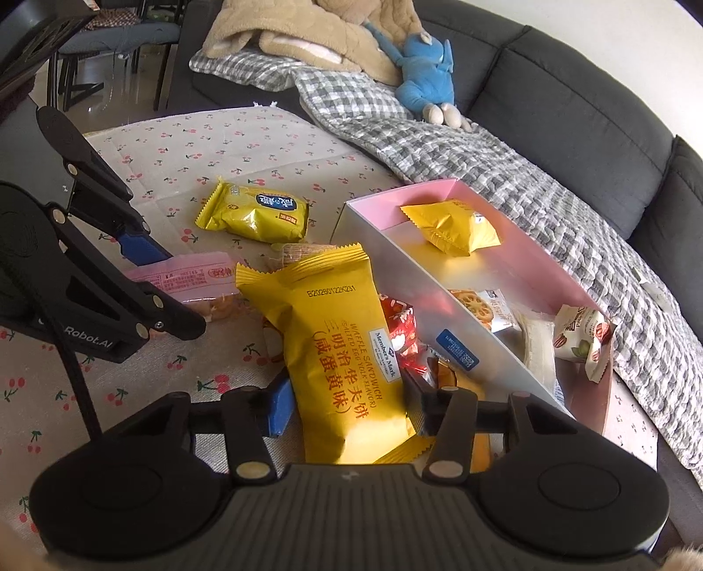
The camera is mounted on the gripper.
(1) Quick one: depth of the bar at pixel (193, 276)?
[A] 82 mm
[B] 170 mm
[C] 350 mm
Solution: B
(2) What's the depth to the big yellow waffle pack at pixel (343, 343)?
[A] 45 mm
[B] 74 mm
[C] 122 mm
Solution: C
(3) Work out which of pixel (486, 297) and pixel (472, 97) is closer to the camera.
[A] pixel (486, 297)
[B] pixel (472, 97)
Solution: A
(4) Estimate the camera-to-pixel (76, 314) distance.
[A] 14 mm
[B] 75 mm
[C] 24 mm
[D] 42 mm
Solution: B
